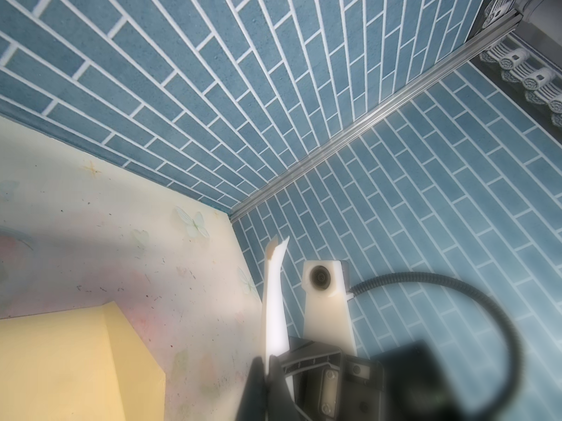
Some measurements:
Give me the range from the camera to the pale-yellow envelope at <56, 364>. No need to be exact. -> Roughly 222 mm.
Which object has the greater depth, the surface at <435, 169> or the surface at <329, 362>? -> The surface at <435, 169>.
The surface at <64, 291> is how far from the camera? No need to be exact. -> Roughly 265 mm.
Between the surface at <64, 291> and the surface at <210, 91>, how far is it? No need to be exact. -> Roughly 387 mm.
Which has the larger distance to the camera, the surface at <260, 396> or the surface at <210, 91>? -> The surface at <210, 91>.
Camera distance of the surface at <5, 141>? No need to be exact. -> Roughly 299 mm.
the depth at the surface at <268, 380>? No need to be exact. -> Roughly 74 mm.
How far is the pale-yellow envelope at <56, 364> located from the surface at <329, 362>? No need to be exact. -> Roughly 284 mm.
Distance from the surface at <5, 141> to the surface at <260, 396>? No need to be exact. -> Roughly 455 mm.
